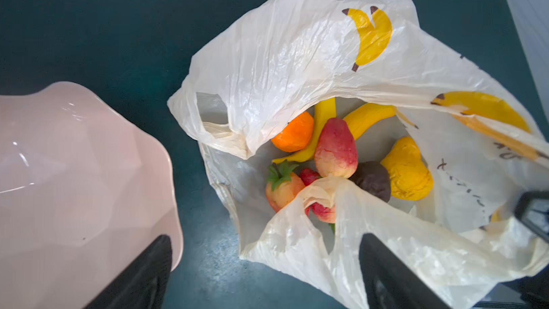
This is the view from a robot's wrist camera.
Prompt: Sighting down the gripper, is the plastic bag located at [294, 56] within 1 inch of that line? (yes/no)
Response: No

Prompt: How far apart are the fingertips and the strawberry located at [283, 188] (inches)?
Response: 7.0 inches

Prompt: Is the gripper lined up with the red apple located at [335, 148] to within 2 inches? (yes/no)
Response: No

Prompt: Do we move right or left to line up with the yellow pear located at [408, 171]?
Response: Right

